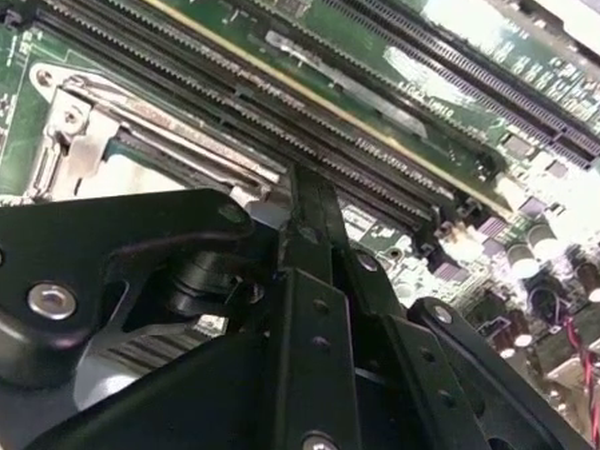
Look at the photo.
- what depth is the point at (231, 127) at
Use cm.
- About 16.0 cm.
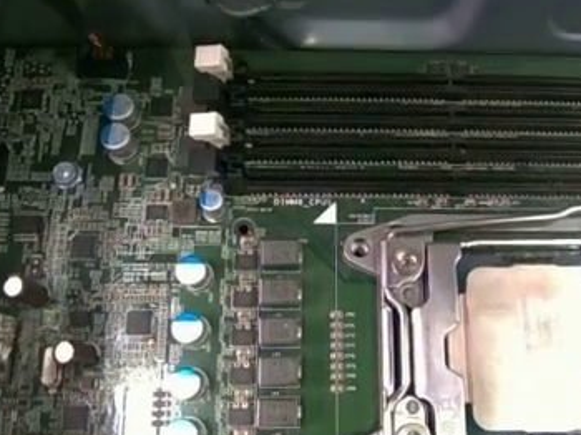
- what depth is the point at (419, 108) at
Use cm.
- About 19.2 cm.
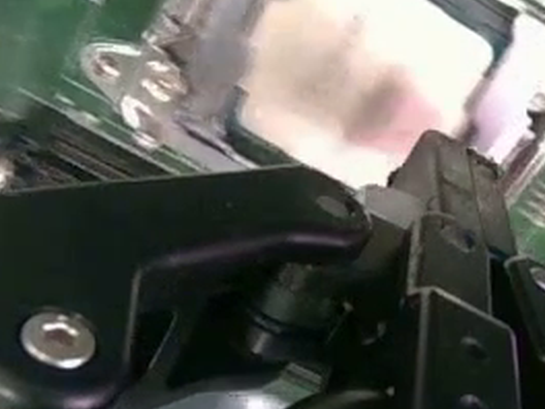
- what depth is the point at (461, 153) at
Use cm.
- About 15.2 cm.
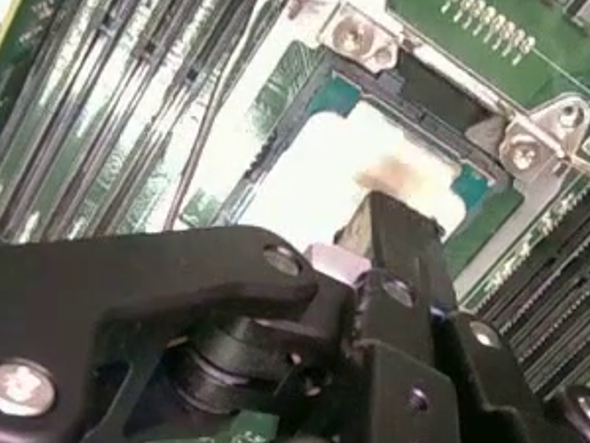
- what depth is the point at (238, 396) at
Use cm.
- About 10.8 cm.
